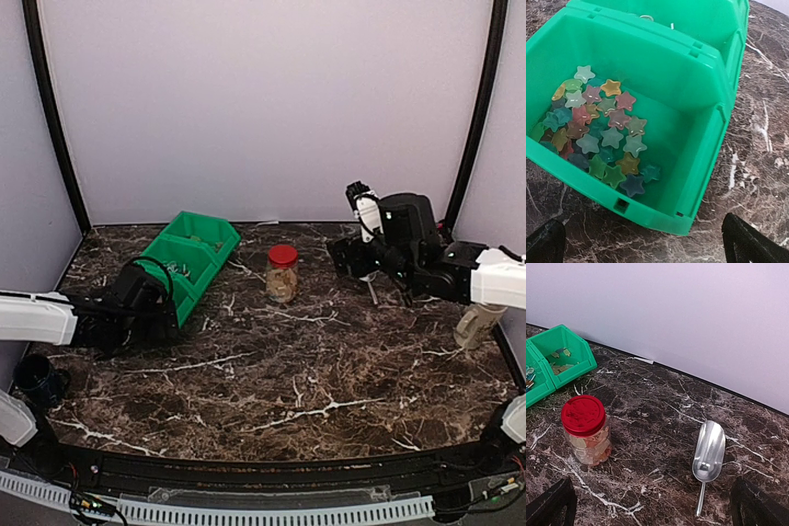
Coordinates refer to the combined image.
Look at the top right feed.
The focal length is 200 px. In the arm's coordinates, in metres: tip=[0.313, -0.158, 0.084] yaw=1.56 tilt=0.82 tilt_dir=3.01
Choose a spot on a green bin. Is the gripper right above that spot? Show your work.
Green bin: at (633, 209)
Where the gripper would land: (644, 230)
Error right in the picture ≈ -0.006 m
Error up in the picture ≈ 0.012 m
Picture right, in the arm's axes = (cos(yaw), sin(yaw)) = (cos(1.56), sin(1.56)) = (0.011, 1.000)
Picture up, in the arm's axes = (-sin(yaw), cos(yaw)) = (-1.000, 0.011)
Move = error right × picture right + error up × picture up = -0.006 × (0.011, 1.000) + 0.012 × (-1.000, 0.011) = (-0.012, -0.006) m
Goal = tip + move = (0.313, -0.158) + (-0.012, -0.006) = (0.301, -0.164) m
Distance to move = √((-0.012)² + (-0.006)²) = 0.013 m
Lined up (within 0.02 m)? 0.013 < 0.02, so yes
